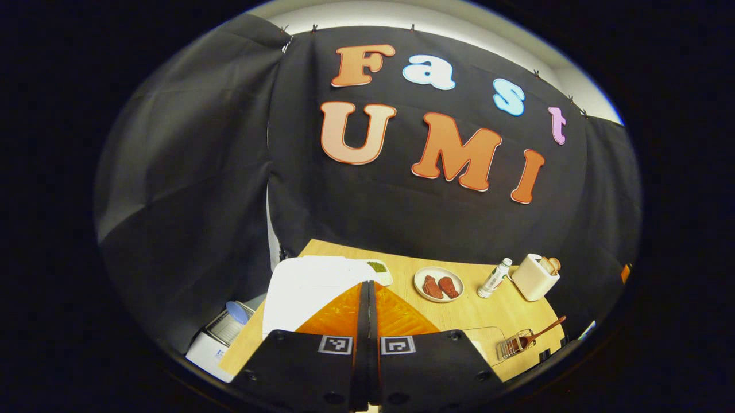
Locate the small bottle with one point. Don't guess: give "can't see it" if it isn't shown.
(495, 279)

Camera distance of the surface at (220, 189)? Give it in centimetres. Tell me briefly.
The distance between the lens and the surface at (220, 189) is 55.9 cm.

